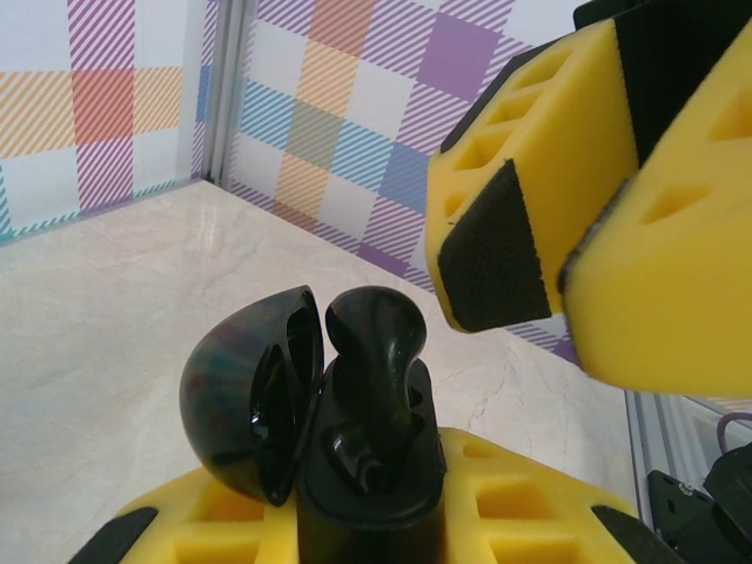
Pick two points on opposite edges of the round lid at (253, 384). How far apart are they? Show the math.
True size ≈ 2.0 cm
Edge pixels: (186, 365), (314, 402)
Apparent size = √((314 - 186)² + (402 - 365)²) = 133 px
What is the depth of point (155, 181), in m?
0.712
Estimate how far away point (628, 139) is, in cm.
8.9
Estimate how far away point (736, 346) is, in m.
0.044
